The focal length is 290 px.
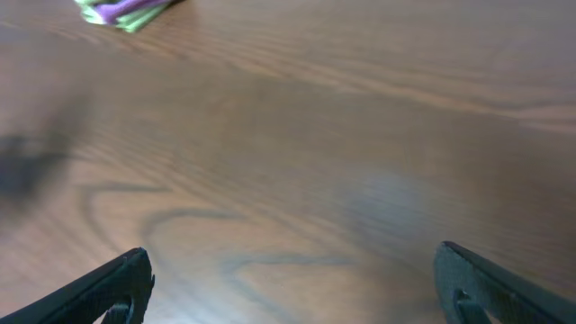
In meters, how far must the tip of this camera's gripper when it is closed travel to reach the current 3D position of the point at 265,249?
0.171

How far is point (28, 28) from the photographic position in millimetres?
547

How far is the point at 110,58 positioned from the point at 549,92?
569mm

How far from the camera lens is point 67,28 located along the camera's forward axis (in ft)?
1.719

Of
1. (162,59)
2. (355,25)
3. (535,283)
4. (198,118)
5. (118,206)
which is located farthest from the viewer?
(162,59)

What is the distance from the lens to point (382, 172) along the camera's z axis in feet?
0.907

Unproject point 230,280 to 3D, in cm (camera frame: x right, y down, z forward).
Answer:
(-4.7, 10.3, 25.1)

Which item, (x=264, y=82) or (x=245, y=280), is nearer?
(x=245, y=280)

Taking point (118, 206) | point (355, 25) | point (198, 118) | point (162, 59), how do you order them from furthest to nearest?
point (162, 59), point (355, 25), point (198, 118), point (118, 206)

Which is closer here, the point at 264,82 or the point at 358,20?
the point at 264,82

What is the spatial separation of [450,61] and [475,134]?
10.2 centimetres

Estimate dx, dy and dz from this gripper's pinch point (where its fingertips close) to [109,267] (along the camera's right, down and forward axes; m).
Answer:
(-0.047, -0.006, -0.018)

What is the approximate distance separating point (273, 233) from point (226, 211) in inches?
2.07

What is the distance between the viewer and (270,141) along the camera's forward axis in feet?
1.043

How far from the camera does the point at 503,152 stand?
10.44 inches

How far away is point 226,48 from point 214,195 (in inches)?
9.01

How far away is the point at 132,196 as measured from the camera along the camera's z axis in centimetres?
31.2

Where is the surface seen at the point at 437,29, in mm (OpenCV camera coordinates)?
(190, -163, 360)

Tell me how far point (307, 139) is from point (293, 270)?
13.4cm

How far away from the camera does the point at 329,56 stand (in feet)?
1.211

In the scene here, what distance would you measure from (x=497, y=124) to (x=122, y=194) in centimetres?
39.1

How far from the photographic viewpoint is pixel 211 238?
273mm

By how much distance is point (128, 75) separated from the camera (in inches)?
16.60

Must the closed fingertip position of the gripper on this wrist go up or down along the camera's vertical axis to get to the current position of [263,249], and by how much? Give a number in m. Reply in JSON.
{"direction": "down", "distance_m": 0.044}

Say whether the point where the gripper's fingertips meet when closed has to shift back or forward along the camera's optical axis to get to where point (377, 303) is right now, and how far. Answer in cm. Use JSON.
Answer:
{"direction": "forward", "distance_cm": 12.8}

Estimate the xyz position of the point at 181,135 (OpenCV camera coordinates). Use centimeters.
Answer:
(-12.3, -3.0, 34.5)

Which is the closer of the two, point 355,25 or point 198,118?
point 198,118
